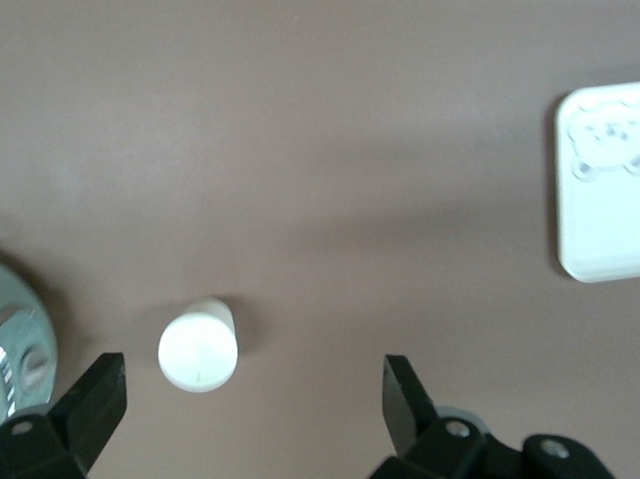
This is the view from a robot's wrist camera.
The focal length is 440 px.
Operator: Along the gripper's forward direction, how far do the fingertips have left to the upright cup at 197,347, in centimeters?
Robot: approx. 25.9 cm
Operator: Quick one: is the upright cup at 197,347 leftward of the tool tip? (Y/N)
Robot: Y
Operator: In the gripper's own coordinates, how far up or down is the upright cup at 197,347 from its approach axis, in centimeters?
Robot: 9.3 cm down
